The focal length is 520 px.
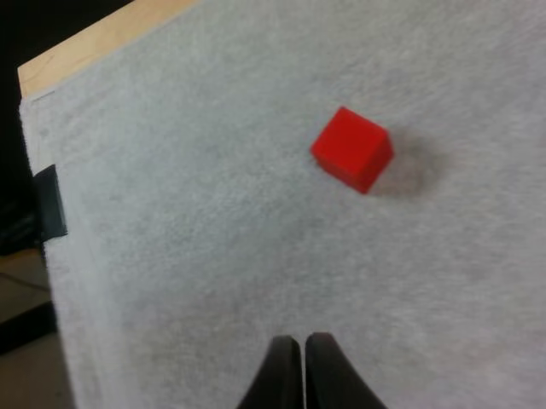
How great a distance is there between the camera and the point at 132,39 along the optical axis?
493mm

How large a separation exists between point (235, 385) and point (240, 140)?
0.187 meters

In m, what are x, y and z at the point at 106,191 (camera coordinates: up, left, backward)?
(0.019, 0.152, -0.448)

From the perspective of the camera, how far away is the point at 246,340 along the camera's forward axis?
1.199 feet

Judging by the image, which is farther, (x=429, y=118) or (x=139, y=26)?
(x=139, y=26)

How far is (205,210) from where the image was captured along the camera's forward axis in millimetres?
408

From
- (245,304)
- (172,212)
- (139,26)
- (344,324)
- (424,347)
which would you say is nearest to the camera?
(424,347)

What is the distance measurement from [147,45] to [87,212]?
0.538 ft

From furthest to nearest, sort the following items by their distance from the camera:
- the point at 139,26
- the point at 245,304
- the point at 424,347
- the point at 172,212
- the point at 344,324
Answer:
the point at 139,26 → the point at 172,212 → the point at 245,304 → the point at 344,324 → the point at 424,347

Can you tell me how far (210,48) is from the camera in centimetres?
45.5

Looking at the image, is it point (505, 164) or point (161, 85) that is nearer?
point (505, 164)

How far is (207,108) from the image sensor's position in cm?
43.7

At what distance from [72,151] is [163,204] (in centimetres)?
11.7

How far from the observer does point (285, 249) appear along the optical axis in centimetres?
37.6

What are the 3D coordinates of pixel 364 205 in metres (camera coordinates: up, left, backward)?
(0.006, -0.057, -0.365)

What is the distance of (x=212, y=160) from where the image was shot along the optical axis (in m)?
0.420

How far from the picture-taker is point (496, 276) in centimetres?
32.3

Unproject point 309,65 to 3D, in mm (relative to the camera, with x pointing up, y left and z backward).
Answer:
(119, -20, -415)

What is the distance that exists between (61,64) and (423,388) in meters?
0.444

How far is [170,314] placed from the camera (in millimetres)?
392

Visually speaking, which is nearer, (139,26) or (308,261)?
(308,261)

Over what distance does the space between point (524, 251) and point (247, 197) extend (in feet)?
0.639

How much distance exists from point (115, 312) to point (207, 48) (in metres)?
0.236
